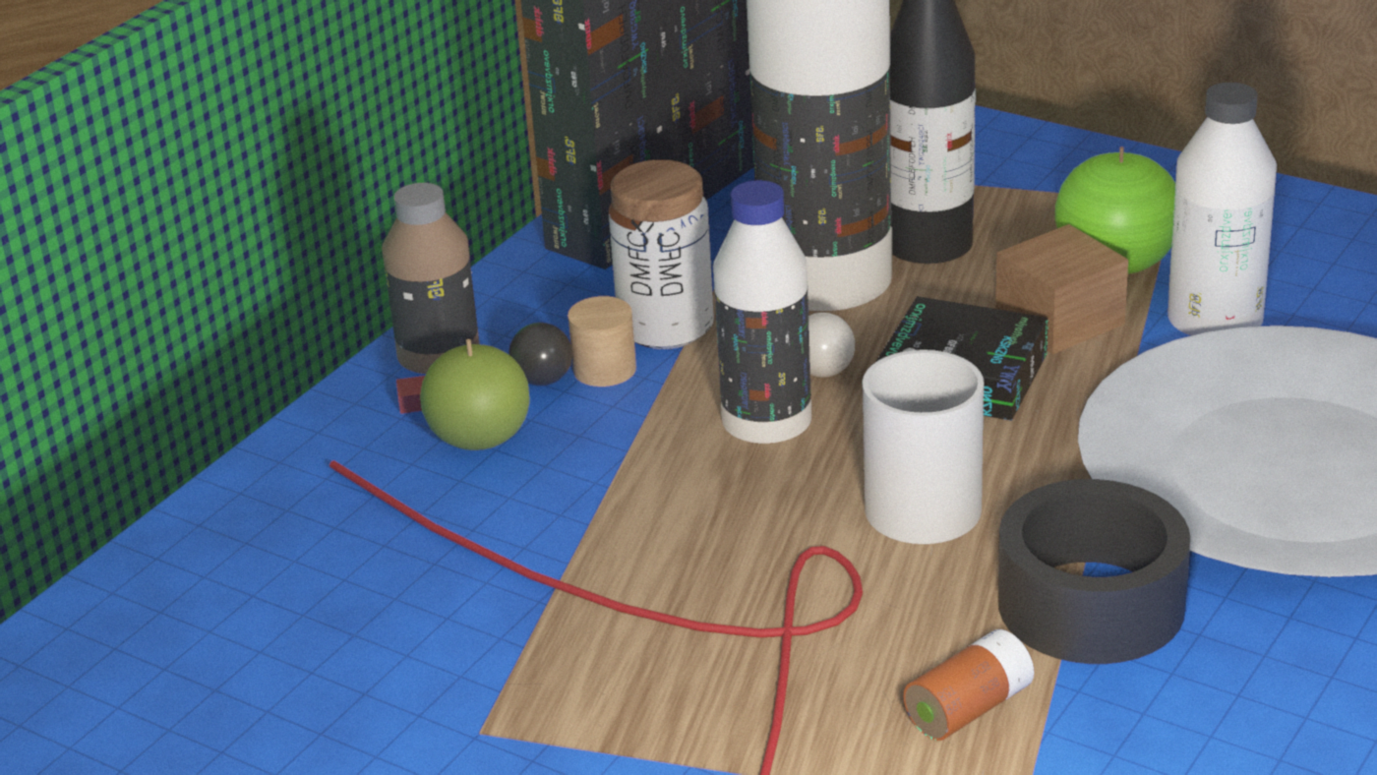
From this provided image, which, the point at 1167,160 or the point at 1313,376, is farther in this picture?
the point at 1167,160

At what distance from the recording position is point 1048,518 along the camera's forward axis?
134.6 cm

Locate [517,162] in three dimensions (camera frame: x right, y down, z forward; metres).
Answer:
(-0.146, -0.192, 2.120)

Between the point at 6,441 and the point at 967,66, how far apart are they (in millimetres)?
691

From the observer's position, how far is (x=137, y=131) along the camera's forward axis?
1.710 metres

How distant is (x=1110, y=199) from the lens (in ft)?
5.175

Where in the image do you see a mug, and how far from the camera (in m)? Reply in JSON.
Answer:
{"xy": [923, 449], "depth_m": 1.356}

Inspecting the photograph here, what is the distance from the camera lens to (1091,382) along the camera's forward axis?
1519mm

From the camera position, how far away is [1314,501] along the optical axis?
140.0cm

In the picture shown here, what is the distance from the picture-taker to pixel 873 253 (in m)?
1.596

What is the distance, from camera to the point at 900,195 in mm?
1629

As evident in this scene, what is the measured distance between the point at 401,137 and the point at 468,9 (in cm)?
12.2

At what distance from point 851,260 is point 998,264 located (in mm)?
95

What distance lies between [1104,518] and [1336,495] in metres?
0.150

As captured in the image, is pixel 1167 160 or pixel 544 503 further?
pixel 1167 160

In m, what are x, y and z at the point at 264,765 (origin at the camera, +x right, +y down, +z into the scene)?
(-0.217, 0.193, 1.265)

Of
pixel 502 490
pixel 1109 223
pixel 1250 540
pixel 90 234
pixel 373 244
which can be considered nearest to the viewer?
pixel 1250 540

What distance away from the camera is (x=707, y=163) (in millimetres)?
1726
